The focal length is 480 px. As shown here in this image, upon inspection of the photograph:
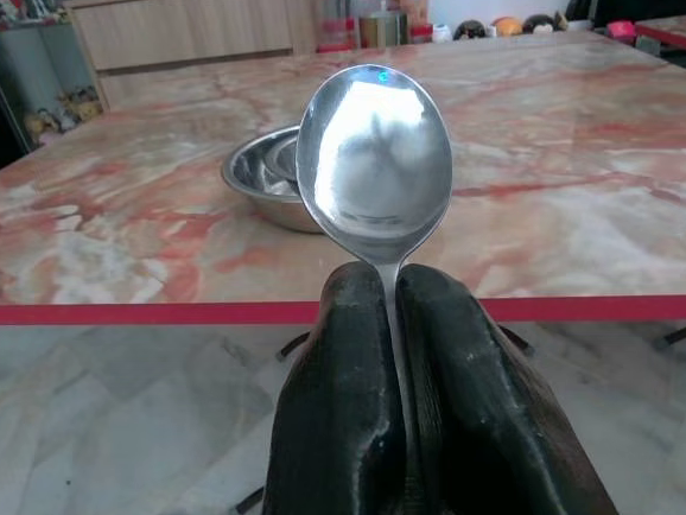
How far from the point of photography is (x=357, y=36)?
1.386 m

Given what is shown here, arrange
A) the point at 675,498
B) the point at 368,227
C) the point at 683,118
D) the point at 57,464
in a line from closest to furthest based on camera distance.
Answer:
the point at 368,227
the point at 683,118
the point at 675,498
the point at 57,464

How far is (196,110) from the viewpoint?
72.5 cm

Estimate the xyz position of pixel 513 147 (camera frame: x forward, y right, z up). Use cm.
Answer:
(46.0, 16.3, 10.5)

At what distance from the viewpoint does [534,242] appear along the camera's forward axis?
0.316 metres

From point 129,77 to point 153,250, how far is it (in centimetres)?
108.9

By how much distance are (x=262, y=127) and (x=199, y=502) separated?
0.770 m

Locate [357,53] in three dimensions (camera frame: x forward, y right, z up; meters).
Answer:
(0.955, 0.029, 0.408)

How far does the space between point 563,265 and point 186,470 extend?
0.986 meters

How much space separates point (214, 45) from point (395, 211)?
1219 mm

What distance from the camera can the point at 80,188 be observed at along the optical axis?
492 millimetres

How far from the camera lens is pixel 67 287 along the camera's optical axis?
1.077 ft

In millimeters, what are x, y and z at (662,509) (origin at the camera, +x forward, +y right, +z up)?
(879, 574, -452)

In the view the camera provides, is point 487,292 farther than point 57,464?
No

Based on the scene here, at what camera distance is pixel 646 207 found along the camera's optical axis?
13.41 inches

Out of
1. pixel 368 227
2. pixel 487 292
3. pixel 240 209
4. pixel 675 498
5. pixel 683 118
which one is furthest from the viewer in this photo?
pixel 675 498

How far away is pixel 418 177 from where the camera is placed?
0.125 metres

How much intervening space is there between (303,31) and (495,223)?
1.071 m

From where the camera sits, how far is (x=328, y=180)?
0.408 ft

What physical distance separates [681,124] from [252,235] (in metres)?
0.431

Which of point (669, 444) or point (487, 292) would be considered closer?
point (487, 292)

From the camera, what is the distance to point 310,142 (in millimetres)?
126

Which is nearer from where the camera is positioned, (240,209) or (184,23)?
(240,209)
